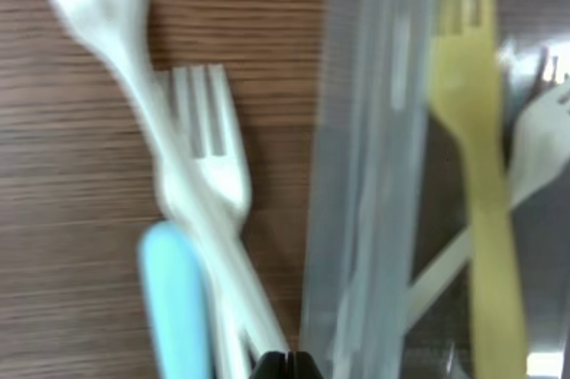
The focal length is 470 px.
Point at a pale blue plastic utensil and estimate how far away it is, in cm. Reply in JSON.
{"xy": [169, 266], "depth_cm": 16.0}
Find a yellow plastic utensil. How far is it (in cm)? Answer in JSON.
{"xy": [466, 91], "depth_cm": 17.1}
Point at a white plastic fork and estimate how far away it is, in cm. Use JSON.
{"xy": [569, 115], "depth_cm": 17.9}
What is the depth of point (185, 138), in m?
0.151
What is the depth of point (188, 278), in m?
0.162
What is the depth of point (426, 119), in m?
0.172
